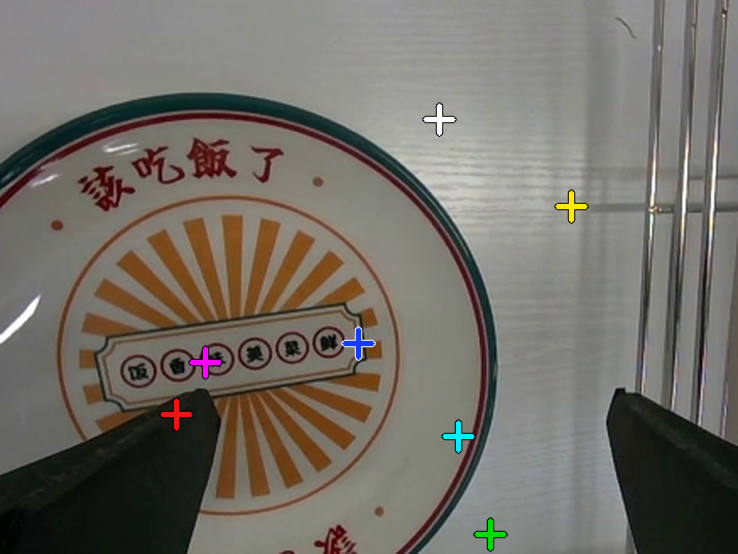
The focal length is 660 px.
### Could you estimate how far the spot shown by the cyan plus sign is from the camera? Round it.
26 cm

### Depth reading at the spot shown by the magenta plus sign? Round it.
25 cm

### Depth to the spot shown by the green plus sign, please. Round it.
28 cm

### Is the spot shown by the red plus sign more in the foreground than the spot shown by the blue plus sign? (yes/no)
yes

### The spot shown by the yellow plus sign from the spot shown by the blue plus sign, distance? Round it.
10 cm

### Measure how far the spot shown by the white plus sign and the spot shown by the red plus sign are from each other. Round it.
17 cm

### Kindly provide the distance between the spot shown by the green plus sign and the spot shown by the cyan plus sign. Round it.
6 cm

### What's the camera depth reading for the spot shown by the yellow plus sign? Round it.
27 cm

